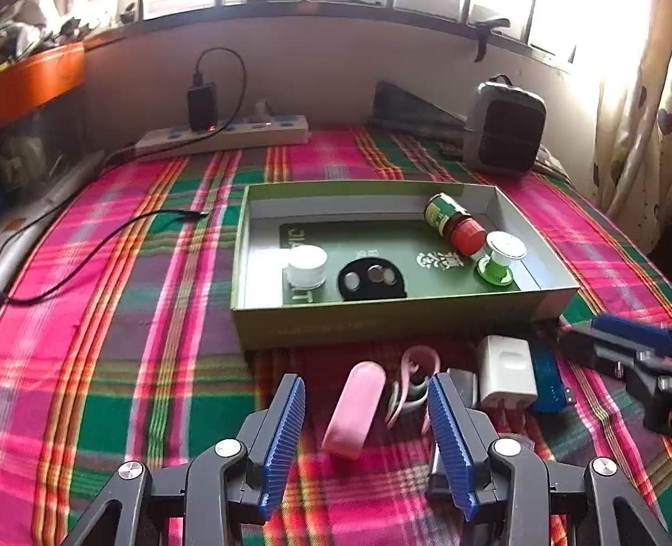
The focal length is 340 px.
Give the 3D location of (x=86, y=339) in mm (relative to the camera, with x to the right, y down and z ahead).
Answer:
(-177, 43, 188)

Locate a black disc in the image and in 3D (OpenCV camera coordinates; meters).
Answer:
(371, 279), at (0.022, 0.004, 0.213)

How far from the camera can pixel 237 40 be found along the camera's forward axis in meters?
0.431

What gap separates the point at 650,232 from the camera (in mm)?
473

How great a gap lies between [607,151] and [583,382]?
544 mm

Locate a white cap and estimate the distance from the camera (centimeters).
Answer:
(305, 265), 22.3 centimeters

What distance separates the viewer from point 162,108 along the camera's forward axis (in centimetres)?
47.1

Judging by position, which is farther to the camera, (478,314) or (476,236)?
(476,236)

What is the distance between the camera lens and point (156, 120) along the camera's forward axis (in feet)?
1.577

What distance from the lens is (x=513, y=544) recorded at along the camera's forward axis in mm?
40

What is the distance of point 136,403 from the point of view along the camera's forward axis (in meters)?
0.160

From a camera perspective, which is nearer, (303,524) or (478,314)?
(303,524)

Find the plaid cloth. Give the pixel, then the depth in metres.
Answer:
[145,361], 0.182 metres

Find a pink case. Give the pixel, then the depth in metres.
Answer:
(353, 413), 0.145 metres

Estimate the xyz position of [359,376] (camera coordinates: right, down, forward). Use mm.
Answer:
(11, 50, 160)

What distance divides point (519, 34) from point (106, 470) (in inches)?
32.00

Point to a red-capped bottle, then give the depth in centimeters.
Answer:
[453, 223], 26.3 centimeters

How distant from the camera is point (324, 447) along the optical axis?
141 mm

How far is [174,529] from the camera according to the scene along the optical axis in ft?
0.367

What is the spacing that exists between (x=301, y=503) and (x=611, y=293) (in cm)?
32.8

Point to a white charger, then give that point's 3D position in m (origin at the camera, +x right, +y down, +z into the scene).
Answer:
(505, 378), at (0.093, 0.058, 0.164)

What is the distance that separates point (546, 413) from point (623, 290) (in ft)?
0.677

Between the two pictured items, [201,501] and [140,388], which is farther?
[140,388]
